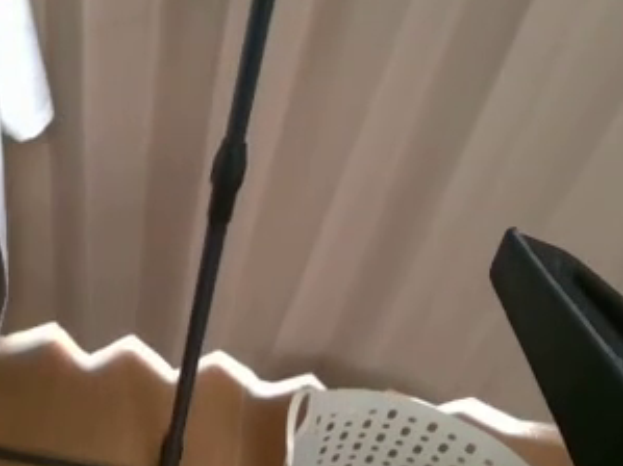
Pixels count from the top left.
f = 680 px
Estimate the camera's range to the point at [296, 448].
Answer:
Approx. 41.2 inches.
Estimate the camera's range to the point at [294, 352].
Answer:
Approx. 57.1 inches.
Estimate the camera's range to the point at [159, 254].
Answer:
Approx. 50.2 inches.
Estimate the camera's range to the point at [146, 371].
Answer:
Approx. 57.7 inches.
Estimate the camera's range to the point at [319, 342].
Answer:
Approx. 56.2 inches.
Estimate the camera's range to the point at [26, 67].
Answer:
Approx. 30.3 inches.
